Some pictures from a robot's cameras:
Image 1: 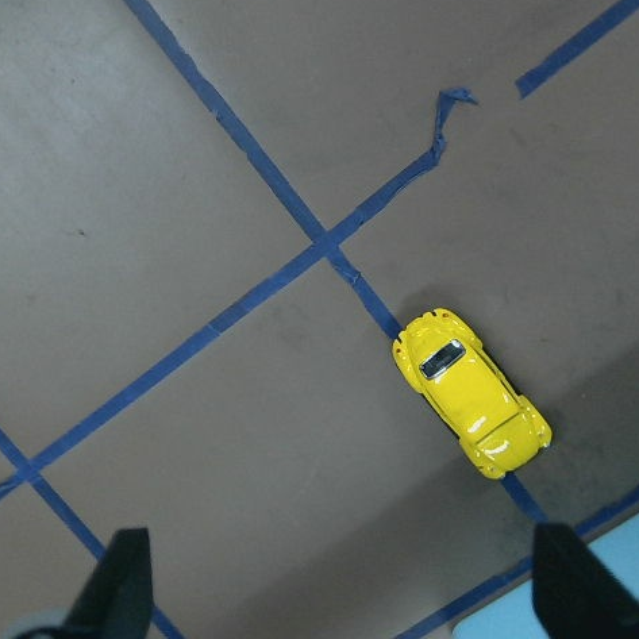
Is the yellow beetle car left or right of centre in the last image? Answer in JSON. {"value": "right"}
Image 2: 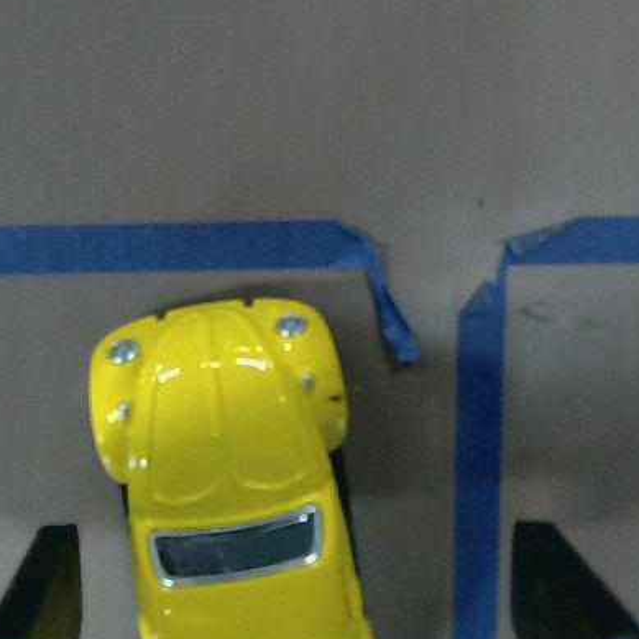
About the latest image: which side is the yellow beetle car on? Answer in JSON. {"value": "left"}
